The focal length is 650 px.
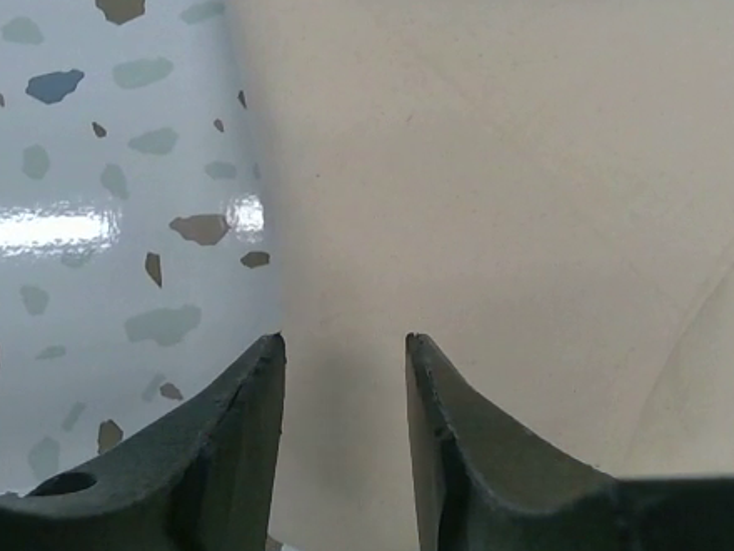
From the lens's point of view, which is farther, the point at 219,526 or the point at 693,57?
the point at 693,57

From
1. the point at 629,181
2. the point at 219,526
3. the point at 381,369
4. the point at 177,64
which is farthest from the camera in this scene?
the point at 177,64

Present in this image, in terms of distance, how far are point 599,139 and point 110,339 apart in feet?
0.60

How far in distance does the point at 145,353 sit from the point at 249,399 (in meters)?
0.14

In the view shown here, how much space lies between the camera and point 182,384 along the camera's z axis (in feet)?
0.78

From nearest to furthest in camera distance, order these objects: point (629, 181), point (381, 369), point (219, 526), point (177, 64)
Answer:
point (219, 526)
point (381, 369)
point (629, 181)
point (177, 64)

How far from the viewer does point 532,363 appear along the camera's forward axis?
206mm

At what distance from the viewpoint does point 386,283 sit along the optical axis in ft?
0.63

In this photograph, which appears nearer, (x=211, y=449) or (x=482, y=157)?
(x=211, y=449)

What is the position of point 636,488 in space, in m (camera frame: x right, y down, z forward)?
(0.014, 0.011, 0.034)

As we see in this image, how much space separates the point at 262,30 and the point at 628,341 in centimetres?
16.1

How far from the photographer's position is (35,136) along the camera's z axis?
0.23 m

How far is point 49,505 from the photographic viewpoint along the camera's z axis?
6.3cm

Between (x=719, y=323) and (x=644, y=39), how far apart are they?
0.10m

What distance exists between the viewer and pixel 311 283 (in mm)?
190

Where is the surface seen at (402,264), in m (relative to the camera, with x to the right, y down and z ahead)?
(0.011, -0.003, 0.196)

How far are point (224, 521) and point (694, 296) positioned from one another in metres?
0.19

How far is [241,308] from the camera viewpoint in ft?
0.79

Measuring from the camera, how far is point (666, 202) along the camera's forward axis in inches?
8.62

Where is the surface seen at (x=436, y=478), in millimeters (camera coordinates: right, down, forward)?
(9, 27, 87)

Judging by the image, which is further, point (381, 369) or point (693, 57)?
point (693, 57)

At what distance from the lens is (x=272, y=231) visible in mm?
243

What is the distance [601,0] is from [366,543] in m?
0.20
